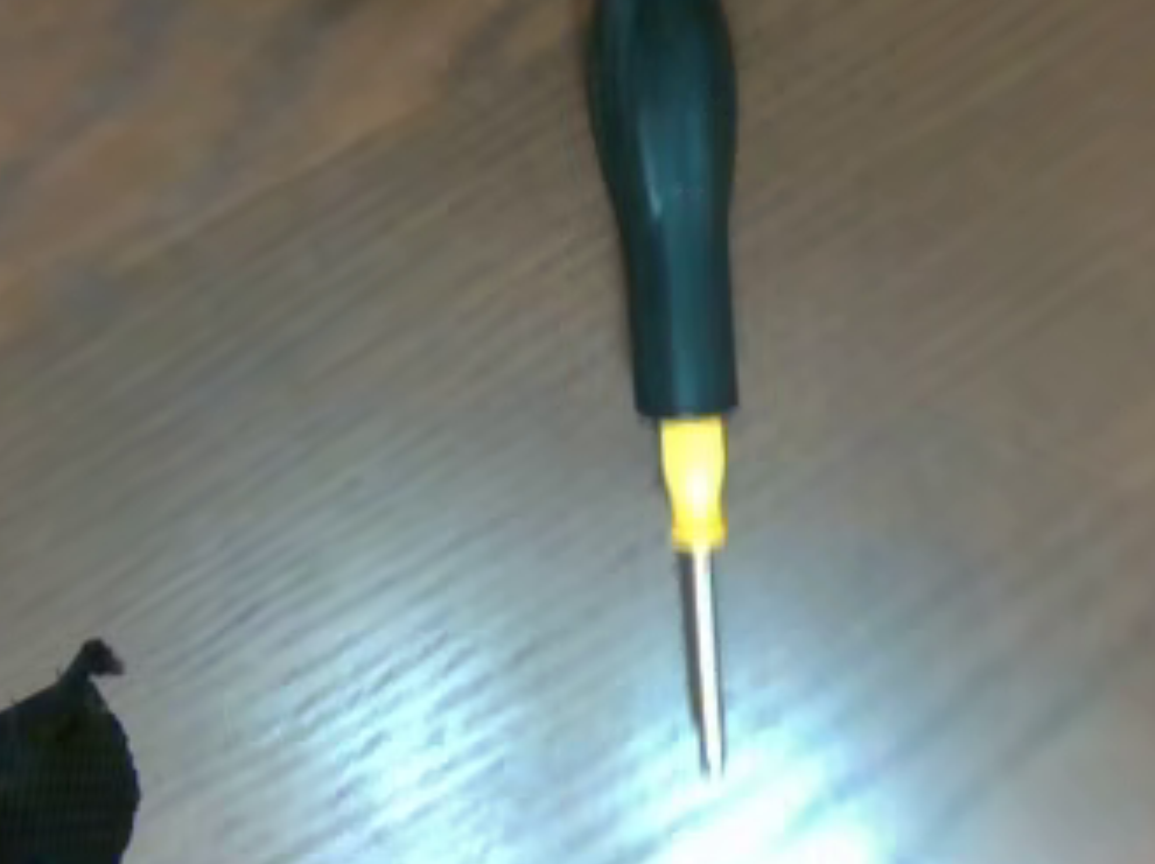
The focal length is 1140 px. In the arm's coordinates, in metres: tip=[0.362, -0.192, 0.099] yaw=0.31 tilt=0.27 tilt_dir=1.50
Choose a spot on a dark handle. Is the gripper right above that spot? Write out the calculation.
Dark handle: pixel (659, 50)
Going straight down, the gripper lands at: (601, 441)
Offset right in the picture ~ 0.009 m
Offset up in the picture ~ 0.067 m
Picture right, in the arm's axes = (cos(yaw), sin(yaw)) = (cos(0.31), sin(0.31)) = (0.952, 0.305)
Picture up, in the arm's axes = (-sin(yaw), cos(yaw)) = (-0.305, 0.952)
Move = offset right * picture right + offset up * picture up = 0.009 * (0.952, 0.305) + 0.067 * (-0.305, 0.952) = (-0.012, 0.067) m
Goal = tip + move = (0.362, -0.192) + (-0.012, 0.067) = (0.350, -0.125) m
Distance to move = sqrt((-0.012)**2 + 0.067**2) = 0.068 m
Lined up (within 0.02 m)? 0.068 >= 0.02, so no
